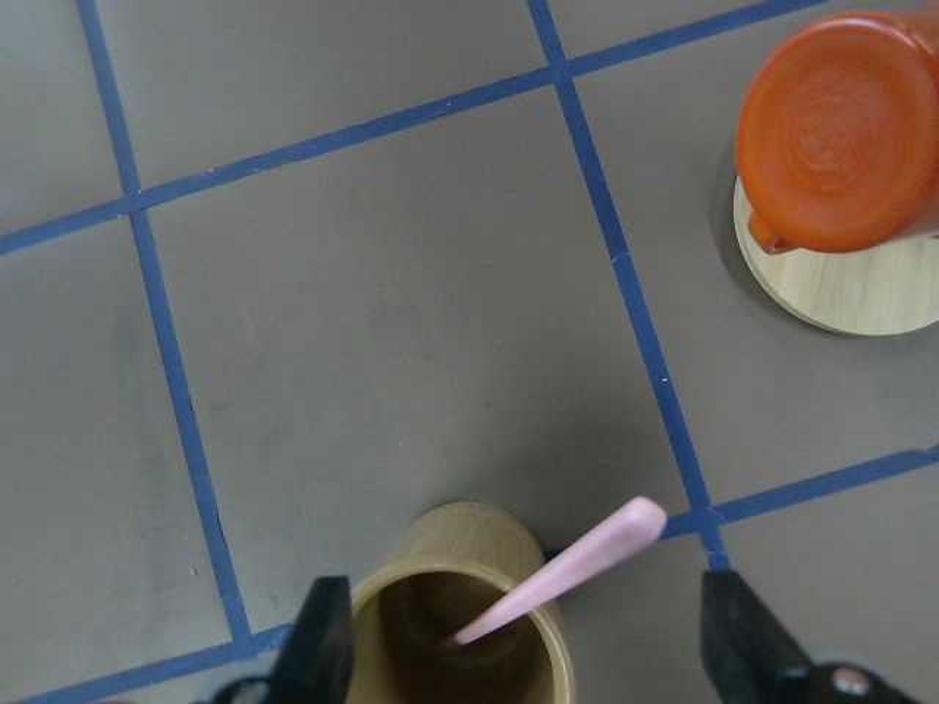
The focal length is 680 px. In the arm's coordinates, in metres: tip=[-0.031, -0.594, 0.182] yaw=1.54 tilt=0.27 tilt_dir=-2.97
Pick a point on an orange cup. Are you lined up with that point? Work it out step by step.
Orange cup: pixel (839, 118)
Going straight down, the gripper lands at: (522, 578)
Error right in the picture ≈ 0.093 m
Error up in the picture ≈ 0.124 m
Picture right, in the arm's axes = (cos(yaw), sin(yaw)) = (cos(1.54), sin(1.54)) = (0.031, 1.000)
Picture up, in the arm's axes = (-sin(yaw), cos(yaw)) = (-1.000, 0.031)
Move = error right × picture right + error up × picture up = 0.093 × (0.031, 1.000) + 0.124 × (-1.000, 0.031) = (-0.121, 0.097) m
Target = tip + move = (-0.031, -0.594) + (-0.121, 0.097) = (-0.152, -0.497) m
Length of the move = √((-0.121)² + 0.097²) = 0.155 m
Lined up (within 0.02 m)? 0.155 ≥ 0.02, so no
